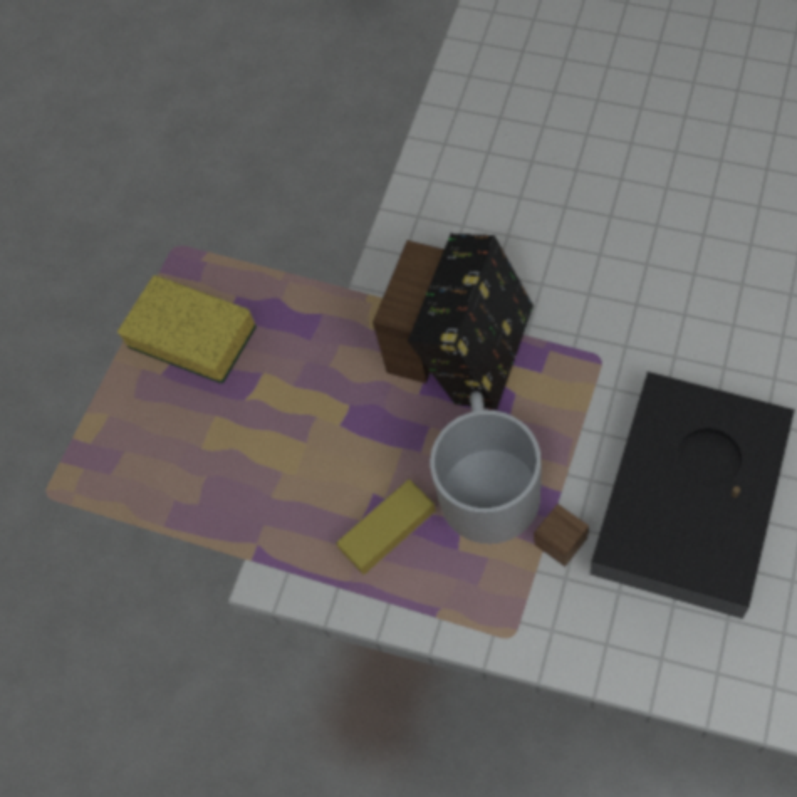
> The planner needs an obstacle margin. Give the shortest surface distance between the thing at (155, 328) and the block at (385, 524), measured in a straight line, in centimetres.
19.9
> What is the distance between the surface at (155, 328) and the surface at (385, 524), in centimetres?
29.0
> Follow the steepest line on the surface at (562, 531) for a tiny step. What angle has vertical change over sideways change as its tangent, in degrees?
0
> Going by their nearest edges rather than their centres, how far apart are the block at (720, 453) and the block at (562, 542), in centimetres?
1.0
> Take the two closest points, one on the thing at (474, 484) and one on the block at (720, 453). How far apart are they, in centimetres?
5.8
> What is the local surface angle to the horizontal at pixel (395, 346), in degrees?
90
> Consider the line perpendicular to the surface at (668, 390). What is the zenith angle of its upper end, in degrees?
0
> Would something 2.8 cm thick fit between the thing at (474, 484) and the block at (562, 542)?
no
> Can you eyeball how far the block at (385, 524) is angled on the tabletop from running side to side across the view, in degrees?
41
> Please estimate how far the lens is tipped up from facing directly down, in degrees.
27
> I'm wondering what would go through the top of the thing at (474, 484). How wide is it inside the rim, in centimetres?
8.3
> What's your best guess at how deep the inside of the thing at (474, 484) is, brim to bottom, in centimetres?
7.3
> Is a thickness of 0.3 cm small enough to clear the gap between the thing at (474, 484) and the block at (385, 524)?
yes
